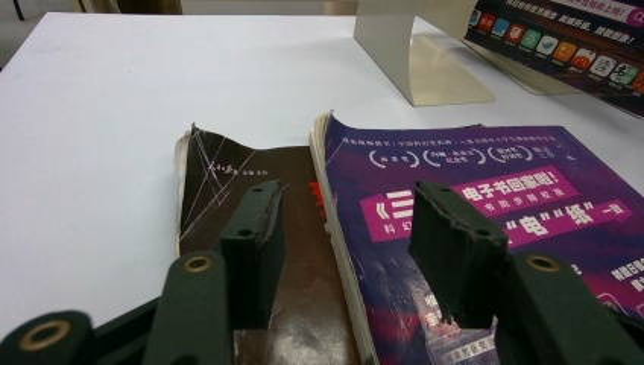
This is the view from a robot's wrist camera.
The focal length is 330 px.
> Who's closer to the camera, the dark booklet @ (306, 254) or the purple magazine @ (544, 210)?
Should be the dark booklet.
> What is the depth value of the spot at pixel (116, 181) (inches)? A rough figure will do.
Looks like 7 in.
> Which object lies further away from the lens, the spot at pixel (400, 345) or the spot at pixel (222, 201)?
The spot at pixel (222, 201) is deeper.
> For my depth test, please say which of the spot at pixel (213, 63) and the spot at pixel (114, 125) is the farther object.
The spot at pixel (213, 63), by depth.
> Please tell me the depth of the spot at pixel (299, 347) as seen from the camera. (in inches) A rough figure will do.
It's roughly 5 in from the lens.
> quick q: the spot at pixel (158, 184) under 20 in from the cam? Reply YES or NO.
YES
